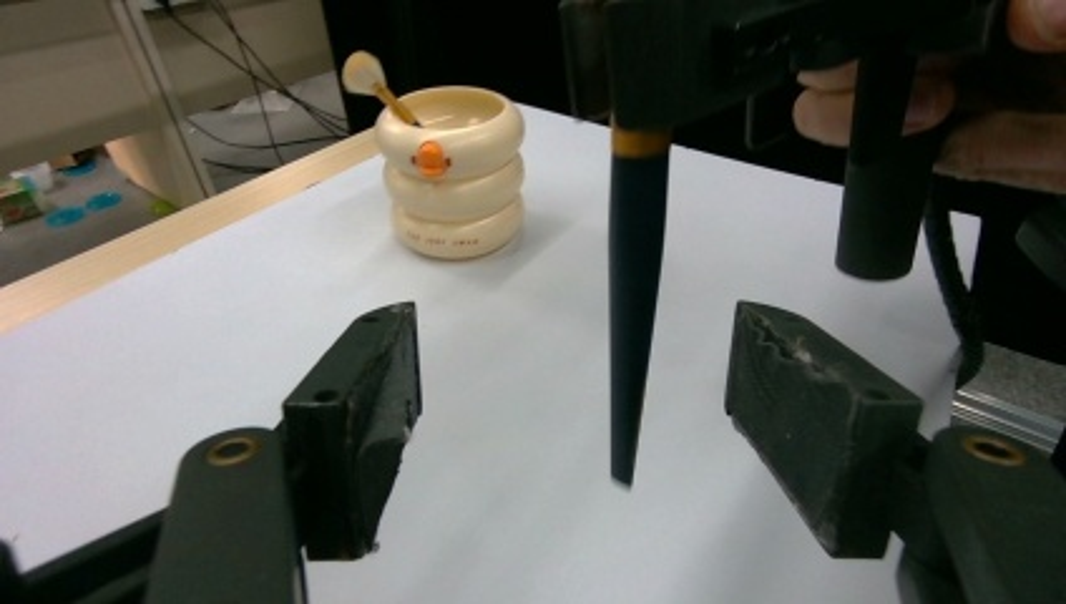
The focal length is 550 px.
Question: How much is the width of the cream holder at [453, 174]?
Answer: 3.9in

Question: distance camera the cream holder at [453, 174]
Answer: 14.1in

